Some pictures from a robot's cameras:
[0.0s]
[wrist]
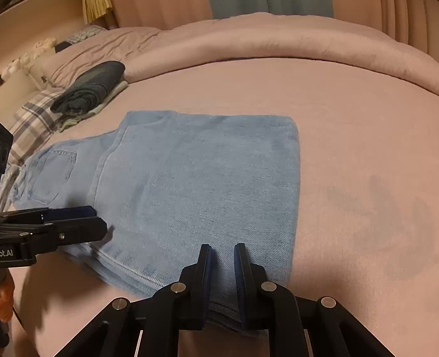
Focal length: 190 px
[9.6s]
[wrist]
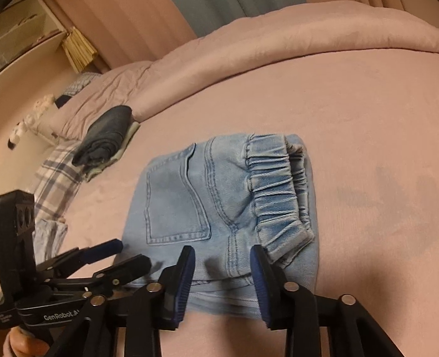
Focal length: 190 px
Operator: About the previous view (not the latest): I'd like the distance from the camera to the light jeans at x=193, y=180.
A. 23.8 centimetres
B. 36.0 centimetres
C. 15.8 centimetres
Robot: C
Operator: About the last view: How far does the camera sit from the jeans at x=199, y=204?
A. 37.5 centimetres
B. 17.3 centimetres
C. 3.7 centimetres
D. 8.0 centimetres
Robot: B
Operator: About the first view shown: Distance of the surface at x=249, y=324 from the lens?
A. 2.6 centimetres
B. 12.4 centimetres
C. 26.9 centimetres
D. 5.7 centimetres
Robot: D
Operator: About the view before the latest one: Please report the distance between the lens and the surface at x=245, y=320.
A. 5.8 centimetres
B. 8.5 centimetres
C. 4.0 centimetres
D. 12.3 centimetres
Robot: A
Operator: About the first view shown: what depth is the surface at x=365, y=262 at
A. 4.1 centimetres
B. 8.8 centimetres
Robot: B
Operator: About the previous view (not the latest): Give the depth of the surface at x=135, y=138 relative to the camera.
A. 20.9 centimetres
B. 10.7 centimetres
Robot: A
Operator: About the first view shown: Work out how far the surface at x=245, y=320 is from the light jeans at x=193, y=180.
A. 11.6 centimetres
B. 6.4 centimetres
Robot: A
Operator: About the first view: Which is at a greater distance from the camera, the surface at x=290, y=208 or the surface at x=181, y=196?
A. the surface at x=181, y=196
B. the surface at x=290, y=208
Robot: A
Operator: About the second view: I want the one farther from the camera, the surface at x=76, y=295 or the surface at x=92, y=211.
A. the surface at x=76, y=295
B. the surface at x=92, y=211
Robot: B
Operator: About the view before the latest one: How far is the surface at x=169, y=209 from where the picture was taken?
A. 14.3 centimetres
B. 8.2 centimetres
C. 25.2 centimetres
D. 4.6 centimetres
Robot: A
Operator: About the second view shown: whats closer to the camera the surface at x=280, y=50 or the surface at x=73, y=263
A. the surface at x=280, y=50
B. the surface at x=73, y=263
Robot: B
